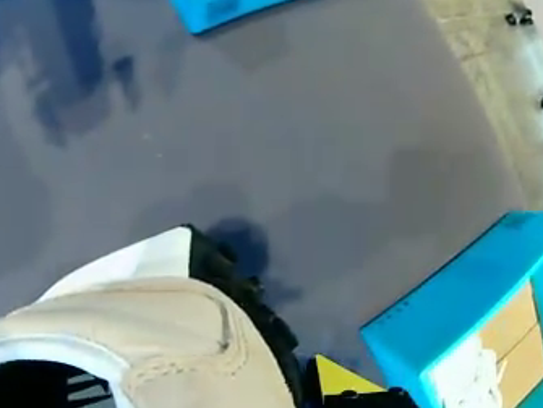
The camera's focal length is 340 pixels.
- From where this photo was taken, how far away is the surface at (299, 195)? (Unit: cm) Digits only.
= 38.1
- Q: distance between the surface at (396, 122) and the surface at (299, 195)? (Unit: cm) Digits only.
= 15.9
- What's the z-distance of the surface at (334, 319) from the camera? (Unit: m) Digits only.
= 0.383
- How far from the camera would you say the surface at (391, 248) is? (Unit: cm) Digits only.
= 39.7
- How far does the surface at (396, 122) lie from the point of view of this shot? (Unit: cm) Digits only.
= 40.4
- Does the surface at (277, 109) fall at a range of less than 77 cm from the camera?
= Yes
